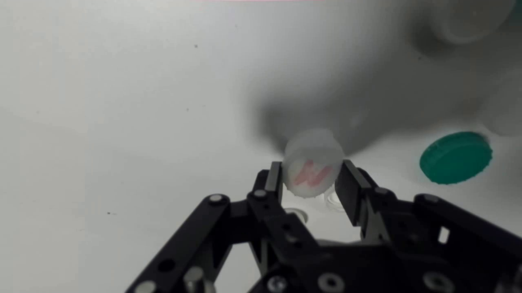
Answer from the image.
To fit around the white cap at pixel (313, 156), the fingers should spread 35 mm.
